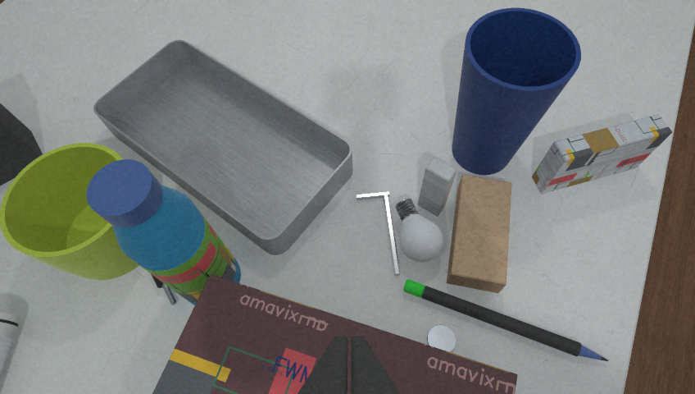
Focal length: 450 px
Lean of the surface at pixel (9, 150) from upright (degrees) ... 0°
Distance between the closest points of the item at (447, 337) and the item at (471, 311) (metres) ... 0.012 m
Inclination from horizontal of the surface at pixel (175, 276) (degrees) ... 90°
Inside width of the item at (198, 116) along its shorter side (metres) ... 0.097 m
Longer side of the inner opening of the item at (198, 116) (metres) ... 0.200 m
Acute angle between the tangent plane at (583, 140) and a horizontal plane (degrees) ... 0°
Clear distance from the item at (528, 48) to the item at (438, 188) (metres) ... 0.033 m
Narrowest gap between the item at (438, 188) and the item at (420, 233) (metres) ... 0.007 m
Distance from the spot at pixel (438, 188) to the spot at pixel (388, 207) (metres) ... 0.049 m
